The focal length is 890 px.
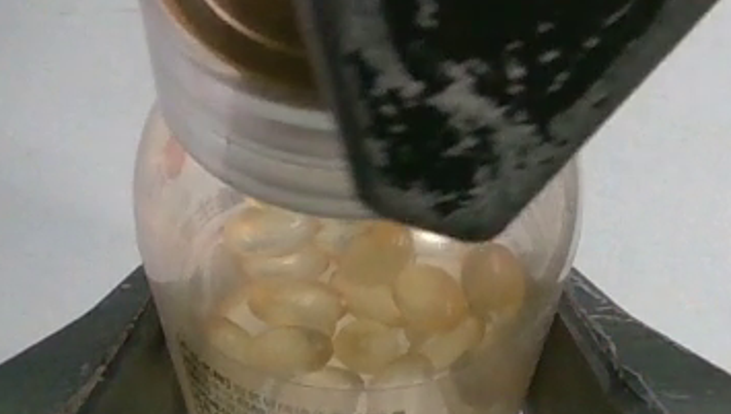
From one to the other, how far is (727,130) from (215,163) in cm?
26.0

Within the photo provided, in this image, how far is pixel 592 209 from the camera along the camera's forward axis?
31.0 cm

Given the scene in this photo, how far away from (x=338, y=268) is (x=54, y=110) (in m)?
0.32

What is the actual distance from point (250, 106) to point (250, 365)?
3.7 centimetres

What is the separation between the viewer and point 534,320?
0.10 metres

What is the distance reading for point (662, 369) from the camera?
3.59 inches

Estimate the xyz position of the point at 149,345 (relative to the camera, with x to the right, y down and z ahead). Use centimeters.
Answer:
(-2.6, 1.6, 10.7)

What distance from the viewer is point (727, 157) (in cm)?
30.3

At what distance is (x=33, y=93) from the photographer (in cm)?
38.3

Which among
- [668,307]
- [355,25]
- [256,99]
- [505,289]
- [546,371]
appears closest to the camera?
[355,25]

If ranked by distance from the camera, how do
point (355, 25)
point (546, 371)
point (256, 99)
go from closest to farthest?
point (355, 25) < point (256, 99) < point (546, 371)

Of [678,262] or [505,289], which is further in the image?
[678,262]

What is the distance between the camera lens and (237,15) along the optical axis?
0.08m

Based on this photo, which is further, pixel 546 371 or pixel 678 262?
pixel 678 262

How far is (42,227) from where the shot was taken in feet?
1.20

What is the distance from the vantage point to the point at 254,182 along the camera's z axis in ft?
0.29

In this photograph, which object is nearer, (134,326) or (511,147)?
(511,147)

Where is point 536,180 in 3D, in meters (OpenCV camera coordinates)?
(0.013, -0.002, 0.068)

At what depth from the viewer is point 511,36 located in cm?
5.5

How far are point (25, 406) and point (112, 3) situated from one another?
0.33 metres

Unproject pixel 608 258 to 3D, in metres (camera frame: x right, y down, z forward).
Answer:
(0.084, 0.017, 0.305)

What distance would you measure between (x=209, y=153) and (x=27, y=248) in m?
0.30
